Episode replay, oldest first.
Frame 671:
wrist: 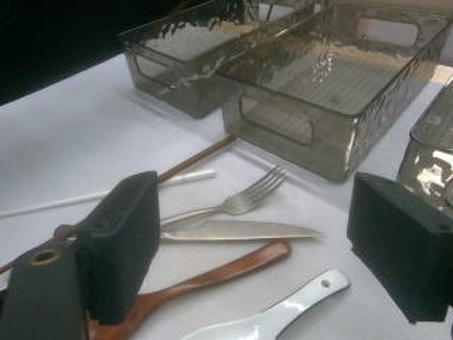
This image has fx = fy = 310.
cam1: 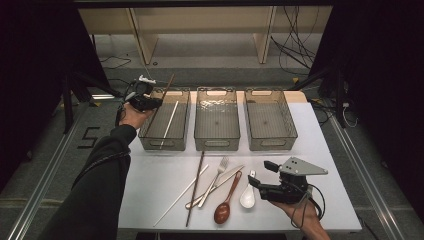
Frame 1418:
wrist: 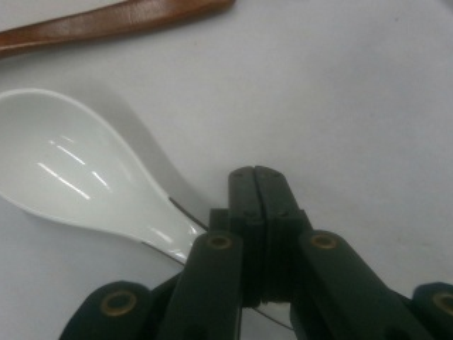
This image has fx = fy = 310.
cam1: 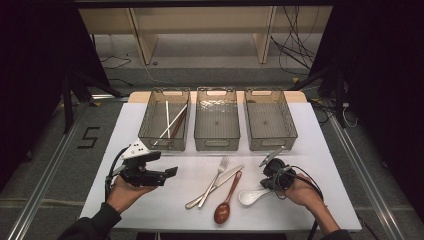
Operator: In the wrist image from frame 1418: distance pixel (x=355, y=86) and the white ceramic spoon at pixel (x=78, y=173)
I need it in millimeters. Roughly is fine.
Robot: 105
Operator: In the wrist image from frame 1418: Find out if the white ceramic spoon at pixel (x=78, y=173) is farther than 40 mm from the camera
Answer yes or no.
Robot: Yes
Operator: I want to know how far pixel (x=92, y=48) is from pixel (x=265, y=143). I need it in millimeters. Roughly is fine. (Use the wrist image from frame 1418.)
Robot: 80
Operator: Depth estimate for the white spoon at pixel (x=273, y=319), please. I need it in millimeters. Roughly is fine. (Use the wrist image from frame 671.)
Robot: 193
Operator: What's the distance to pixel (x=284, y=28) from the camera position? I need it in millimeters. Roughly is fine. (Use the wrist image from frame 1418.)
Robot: 123
